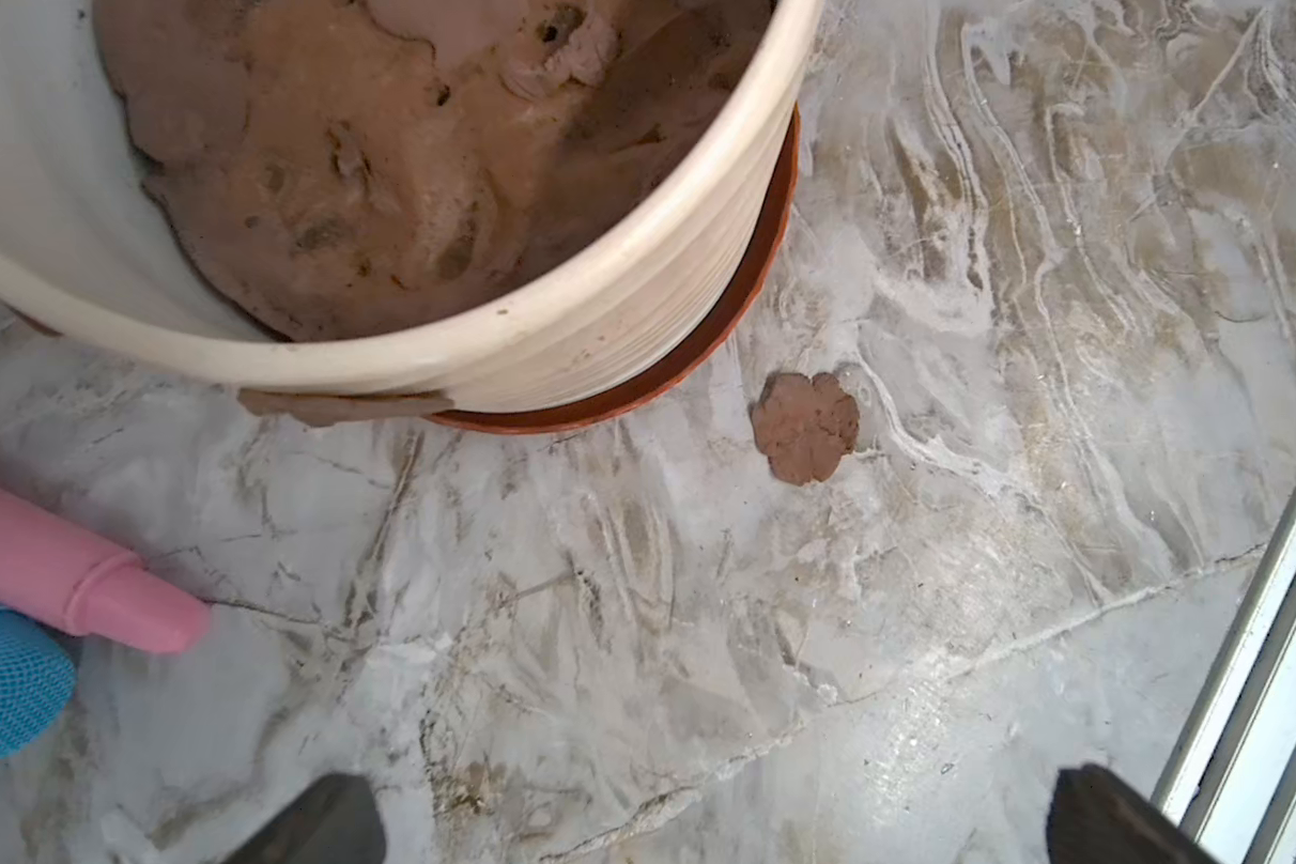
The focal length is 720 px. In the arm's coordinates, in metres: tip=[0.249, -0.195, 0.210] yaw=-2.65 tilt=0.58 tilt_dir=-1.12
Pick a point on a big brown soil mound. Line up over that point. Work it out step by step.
Big brown soil mound: at (417, 44)
Going straight down, the gripper lands at: (706, 591)
Error right in the image ≈ -0.076 m
Error up in the image ≈ 0.147 m
Image right, in the arm's axes = (cos(yaw), sin(yaw)) = (cos(-2.65), sin(-2.65)) = (-0.882, -0.472)
Image up, in the arm's axes = (-sin(yaw), cos(yaw)) = (0.472, -0.882)
Move = error right × image right + error up × image up = -0.076 × (-0.882, -0.472) + 0.147 × (0.472, -0.882) = (0.136, -0.094) m
New position = tip + move = (0.249, -0.195) + (0.136, -0.094) = (0.385, -0.289) m
Length of the move = √(0.136² + (-0.094)²) = 0.165 m
Lined up to begin with (within 0.02 m)? 0.165 ≥ 0.02, so no
